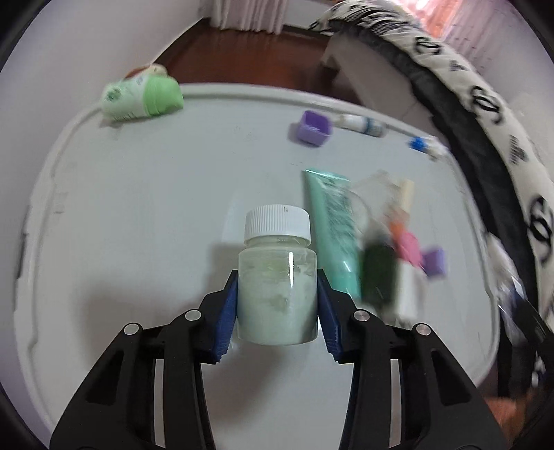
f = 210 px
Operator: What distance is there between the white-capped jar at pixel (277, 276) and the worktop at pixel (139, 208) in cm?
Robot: 12.9 cm
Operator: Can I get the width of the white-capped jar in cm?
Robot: 3.9 cm
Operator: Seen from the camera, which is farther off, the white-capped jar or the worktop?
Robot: The worktop
